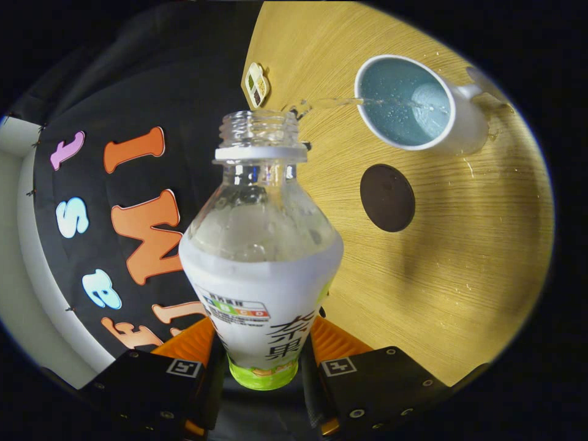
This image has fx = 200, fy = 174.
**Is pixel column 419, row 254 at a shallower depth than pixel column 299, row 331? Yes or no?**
No

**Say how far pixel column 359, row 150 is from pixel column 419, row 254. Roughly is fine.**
A straight line from pixel column 359, row 150 to pixel column 419, row 254 would be 18 centimetres long.

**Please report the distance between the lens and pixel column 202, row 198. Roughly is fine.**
From the lens, pixel column 202, row 198 is about 62 centimetres away.

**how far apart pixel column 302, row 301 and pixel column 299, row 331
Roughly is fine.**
The direct distance between pixel column 302, row 301 and pixel column 299, row 331 works out to 3 centimetres.

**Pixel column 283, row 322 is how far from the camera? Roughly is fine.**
Measured from the camera, pixel column 283, row 322 is 7 centimetres away.

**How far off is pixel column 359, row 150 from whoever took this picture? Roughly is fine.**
Looking through the camera, pixel column 359, row 150 is about 26 centimetres away.

